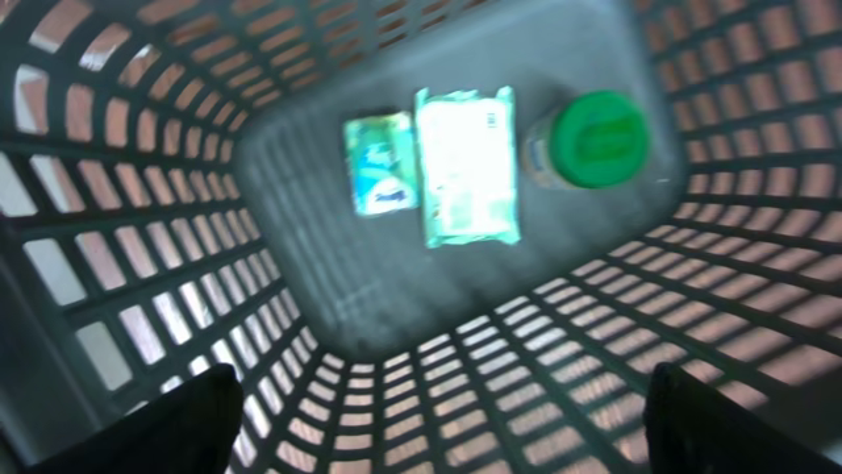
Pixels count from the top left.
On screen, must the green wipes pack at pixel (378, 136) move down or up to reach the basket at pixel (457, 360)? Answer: Down.
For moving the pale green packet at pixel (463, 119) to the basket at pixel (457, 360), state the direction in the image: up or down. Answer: Down.
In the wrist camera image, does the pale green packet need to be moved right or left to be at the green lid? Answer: Right.
